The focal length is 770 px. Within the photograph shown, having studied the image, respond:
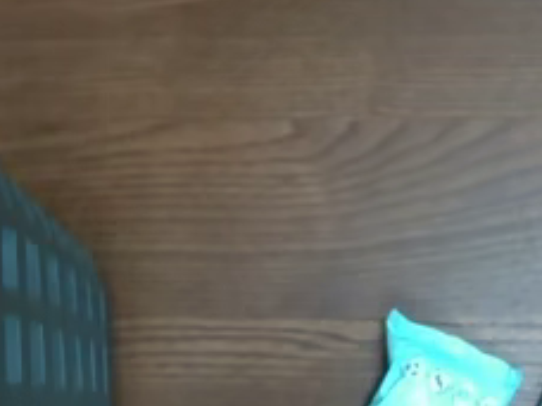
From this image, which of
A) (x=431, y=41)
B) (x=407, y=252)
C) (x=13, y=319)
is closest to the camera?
(x=13, y=319)

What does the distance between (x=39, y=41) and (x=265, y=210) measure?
19.1cm

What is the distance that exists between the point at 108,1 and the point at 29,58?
6.3 centimetres

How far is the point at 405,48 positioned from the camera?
48.3 cm

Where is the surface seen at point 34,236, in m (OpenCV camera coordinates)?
(-0.098, 0.015, 0.337)

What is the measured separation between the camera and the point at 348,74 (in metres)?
0.485

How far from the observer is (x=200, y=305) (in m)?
0.463

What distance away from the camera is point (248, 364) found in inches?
17.62

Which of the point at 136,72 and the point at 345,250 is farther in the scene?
the point at 136,72

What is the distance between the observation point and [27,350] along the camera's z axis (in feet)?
1.040

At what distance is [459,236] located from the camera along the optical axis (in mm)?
445

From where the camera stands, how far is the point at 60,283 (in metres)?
0.366

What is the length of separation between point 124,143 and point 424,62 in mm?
193

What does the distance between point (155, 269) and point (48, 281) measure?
0.424ft

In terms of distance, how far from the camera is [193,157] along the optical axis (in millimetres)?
489

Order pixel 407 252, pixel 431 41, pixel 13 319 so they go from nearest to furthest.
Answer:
1. pixel 13 319
2. pixel 407 252
3. pixel 431 41

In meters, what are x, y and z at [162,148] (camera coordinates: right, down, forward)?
(-0.065, -0.033, 0.494)

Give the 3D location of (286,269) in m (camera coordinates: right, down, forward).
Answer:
(0.010, 0.040, 0.459)

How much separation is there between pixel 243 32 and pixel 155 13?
6.0cm

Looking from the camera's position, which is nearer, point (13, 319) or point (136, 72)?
point (13, 319)

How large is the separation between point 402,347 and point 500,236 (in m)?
0.093

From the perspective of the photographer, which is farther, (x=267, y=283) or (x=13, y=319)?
(x=267, y=283)

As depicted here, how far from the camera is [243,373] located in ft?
1.466
